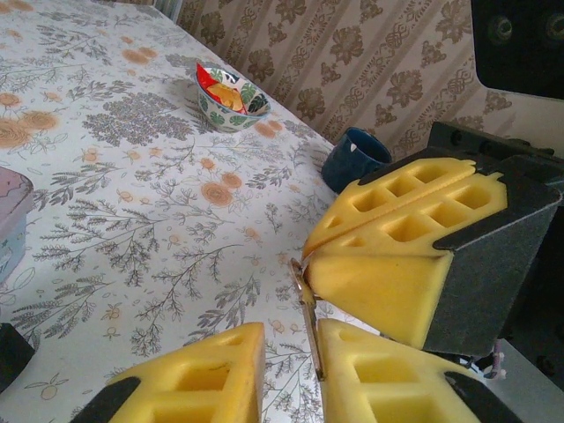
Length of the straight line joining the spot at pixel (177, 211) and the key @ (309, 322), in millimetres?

about 302 millimetres

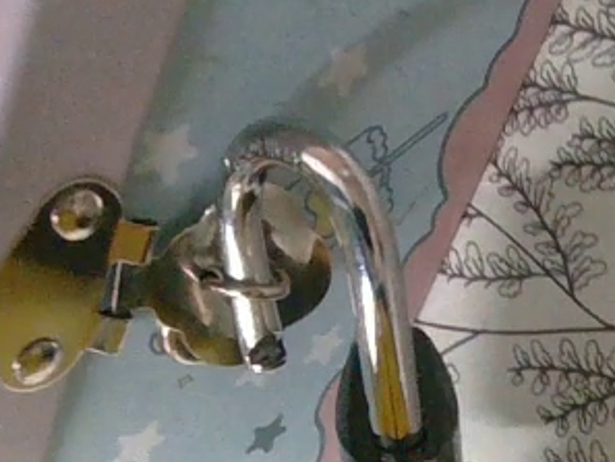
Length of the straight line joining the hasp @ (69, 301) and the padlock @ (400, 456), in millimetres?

about 35 millimetres

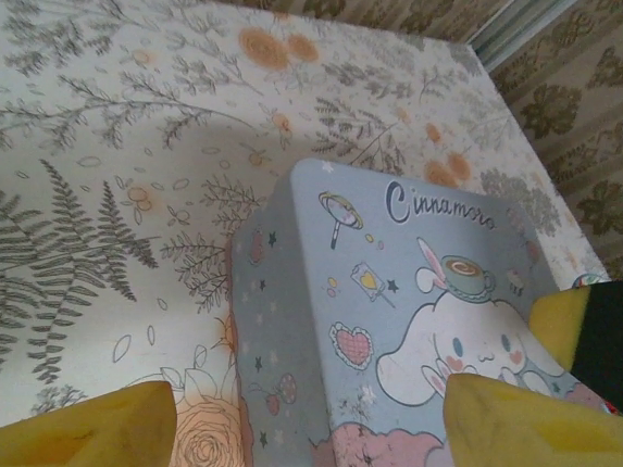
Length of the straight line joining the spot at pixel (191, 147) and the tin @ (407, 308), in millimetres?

about 151 millimetres

